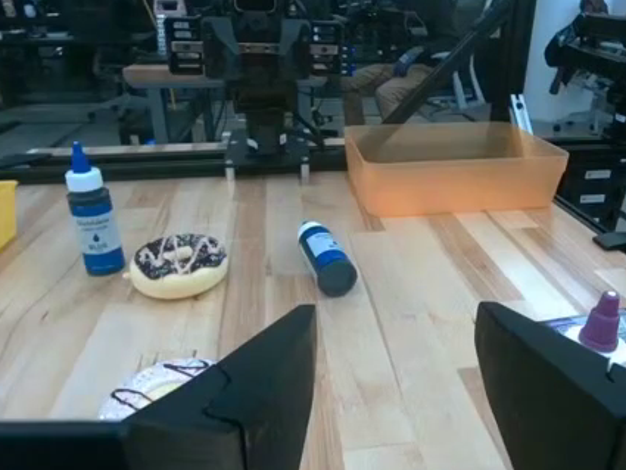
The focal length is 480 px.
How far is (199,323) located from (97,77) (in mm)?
4654

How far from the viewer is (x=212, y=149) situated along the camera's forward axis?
810 millimetres

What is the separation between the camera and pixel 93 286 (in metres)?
0.444

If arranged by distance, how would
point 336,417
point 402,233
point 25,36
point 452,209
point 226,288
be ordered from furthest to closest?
1. point 25,36
2. point 452,209
3. point 402,233
4. point 226,288
5. point 336,417

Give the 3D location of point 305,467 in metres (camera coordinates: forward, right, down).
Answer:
(0.261, -0.004, 0.128)

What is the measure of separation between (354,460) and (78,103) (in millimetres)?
5025

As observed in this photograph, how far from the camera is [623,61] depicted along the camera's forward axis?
733mm

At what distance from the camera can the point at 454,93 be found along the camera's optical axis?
0.716 meters

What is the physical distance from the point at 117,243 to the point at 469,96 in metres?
0.540

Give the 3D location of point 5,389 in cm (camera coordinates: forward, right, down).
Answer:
(33.0, -20.1, 10.2)

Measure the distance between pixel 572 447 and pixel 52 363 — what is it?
367 millimetres

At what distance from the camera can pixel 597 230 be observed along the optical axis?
510 mm

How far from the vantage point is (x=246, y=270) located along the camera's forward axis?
0.461 m

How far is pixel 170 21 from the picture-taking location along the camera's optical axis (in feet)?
1.717

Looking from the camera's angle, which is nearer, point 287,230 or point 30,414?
point 30,414

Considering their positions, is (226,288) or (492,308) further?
(226,288)

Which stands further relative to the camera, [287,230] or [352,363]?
[287,230]

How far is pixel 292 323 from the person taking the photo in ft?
0.304

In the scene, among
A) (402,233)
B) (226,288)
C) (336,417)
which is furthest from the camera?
(402,233)

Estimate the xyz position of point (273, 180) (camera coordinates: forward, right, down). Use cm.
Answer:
(69.0, -5.5, -7.7)

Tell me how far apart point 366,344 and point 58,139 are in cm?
429.1

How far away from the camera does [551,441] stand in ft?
0.232

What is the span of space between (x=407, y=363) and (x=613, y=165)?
0.625 metres
